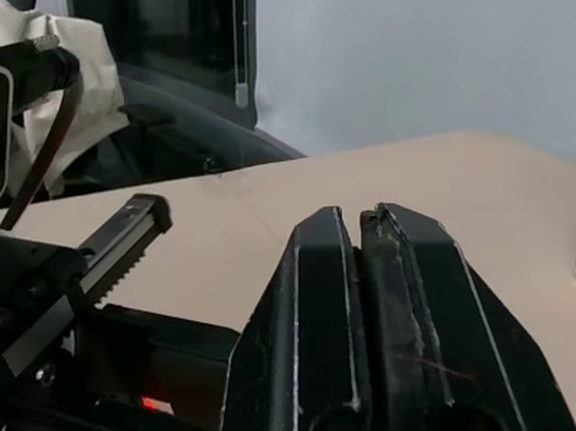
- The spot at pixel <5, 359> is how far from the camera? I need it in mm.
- 124 mm
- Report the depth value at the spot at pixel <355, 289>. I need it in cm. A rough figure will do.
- 7 cm
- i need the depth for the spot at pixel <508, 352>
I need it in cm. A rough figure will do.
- 6 cm
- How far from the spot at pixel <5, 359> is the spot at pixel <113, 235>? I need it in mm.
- 47 mm
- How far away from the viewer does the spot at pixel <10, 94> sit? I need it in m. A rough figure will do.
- 0.13 m
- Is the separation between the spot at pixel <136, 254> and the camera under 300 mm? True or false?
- true
